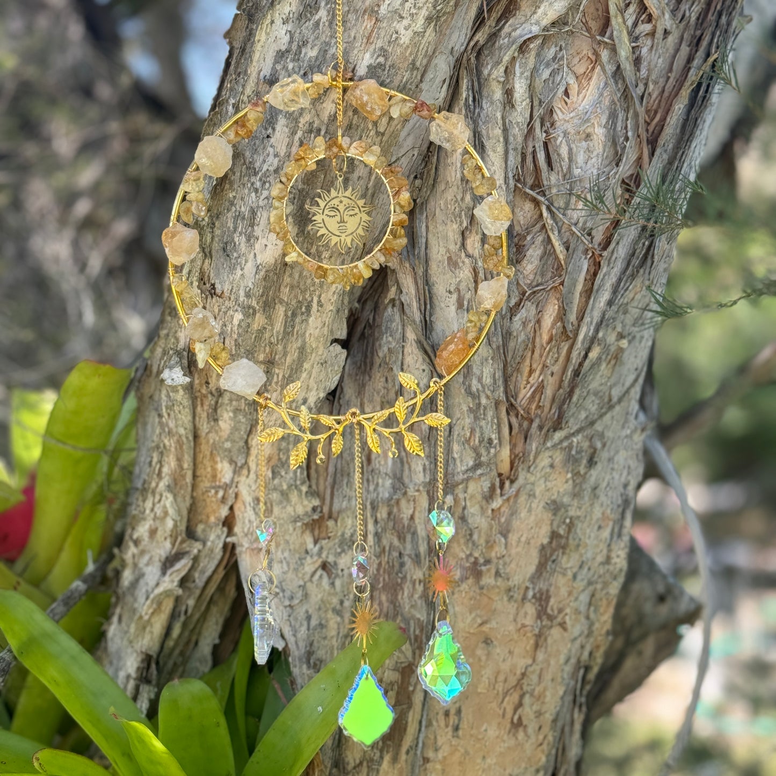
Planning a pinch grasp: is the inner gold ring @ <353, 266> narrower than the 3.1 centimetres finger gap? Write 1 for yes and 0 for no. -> 0
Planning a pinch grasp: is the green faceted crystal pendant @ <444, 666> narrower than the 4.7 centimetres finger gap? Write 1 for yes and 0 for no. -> 1
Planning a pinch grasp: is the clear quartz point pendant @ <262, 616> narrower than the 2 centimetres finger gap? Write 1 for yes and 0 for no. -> 1
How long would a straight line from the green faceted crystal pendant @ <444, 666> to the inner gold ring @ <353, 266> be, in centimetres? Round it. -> 18 centimetres
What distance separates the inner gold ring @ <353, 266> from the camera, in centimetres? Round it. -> 52 centimetres
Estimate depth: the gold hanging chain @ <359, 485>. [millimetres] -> 528 millimetres
